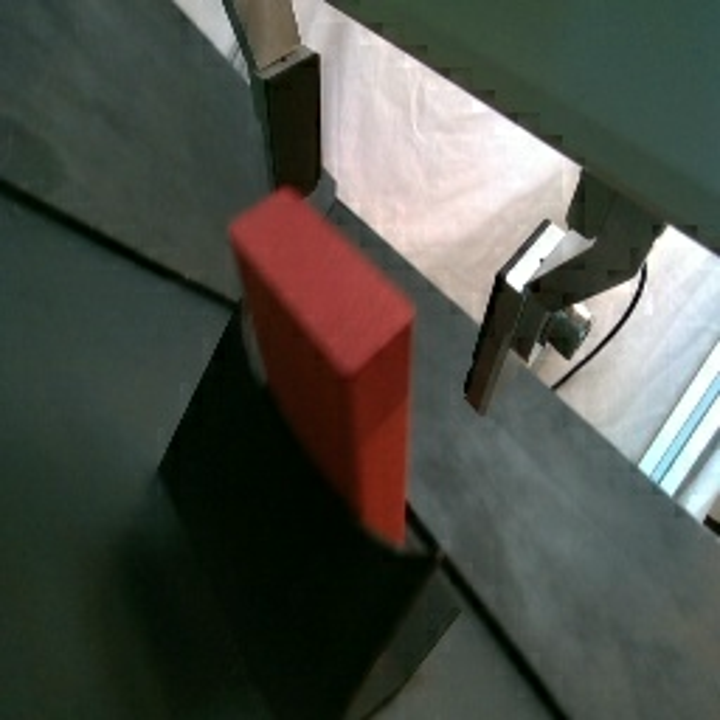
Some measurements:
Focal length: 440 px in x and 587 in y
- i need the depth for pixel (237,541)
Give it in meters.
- approx. 0.177 meters
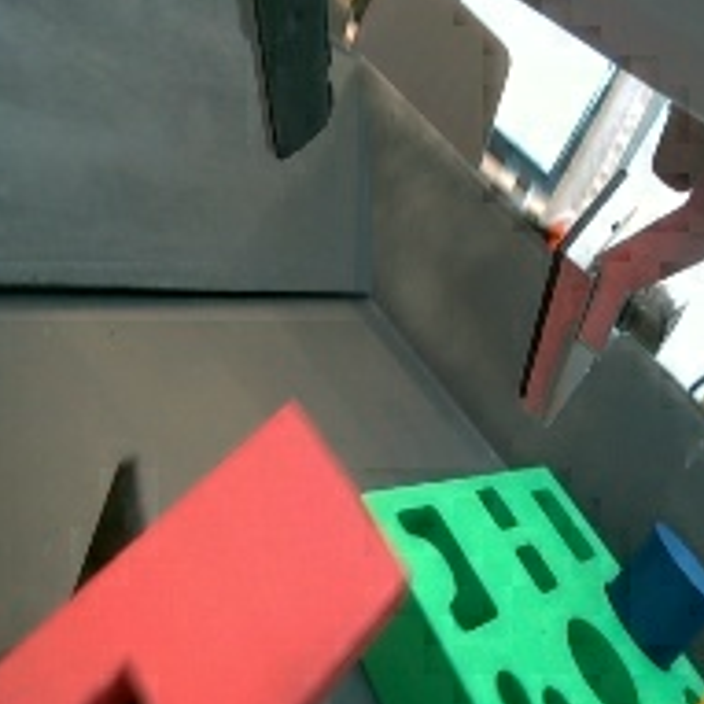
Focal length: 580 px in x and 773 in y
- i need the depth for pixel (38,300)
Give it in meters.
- approx. 0.352 meters
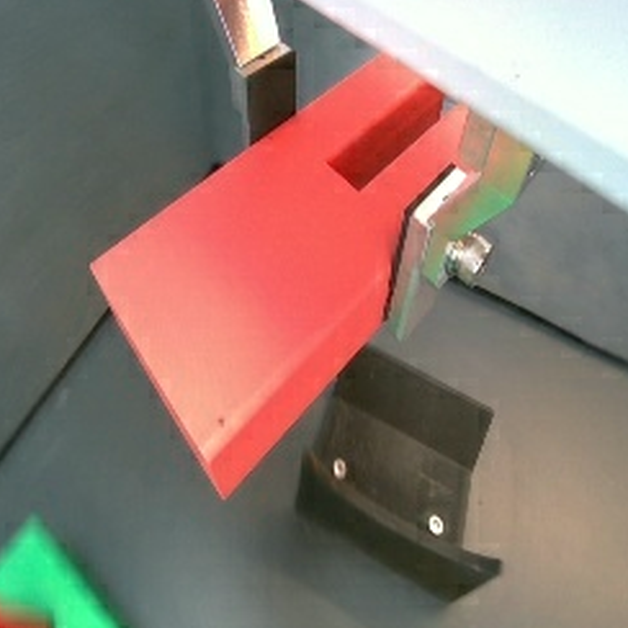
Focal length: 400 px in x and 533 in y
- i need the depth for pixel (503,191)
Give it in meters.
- approx. 0.104 meters
